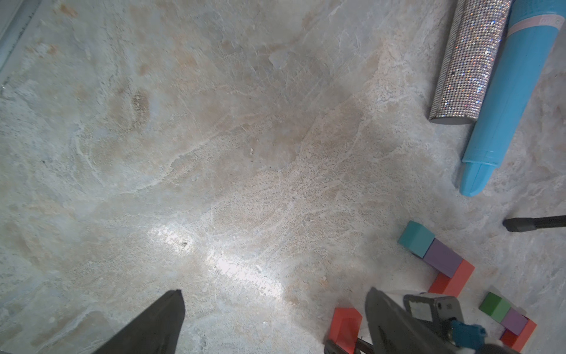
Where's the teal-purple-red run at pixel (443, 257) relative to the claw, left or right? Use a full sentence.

For alignment with the teal-purple-red run at pixel (443, 257), the direction of travel is right.

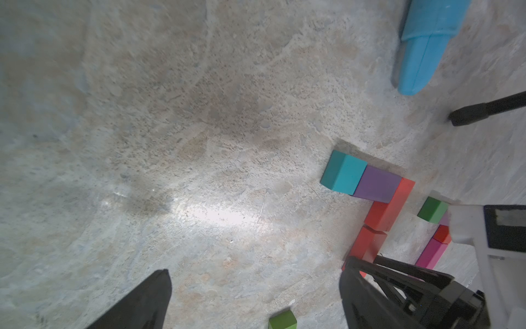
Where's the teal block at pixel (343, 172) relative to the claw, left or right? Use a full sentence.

For alignment with the teal block at pixel (343, 172), the direction of travel is right.

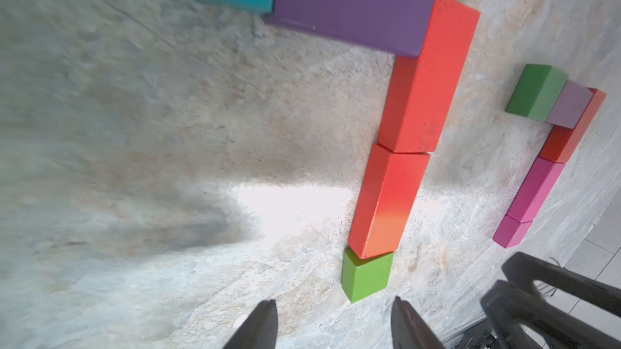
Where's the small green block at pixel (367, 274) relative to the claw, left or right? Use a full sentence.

For alignment with the small green block at pixel (367, 274), the direction of travel is right.

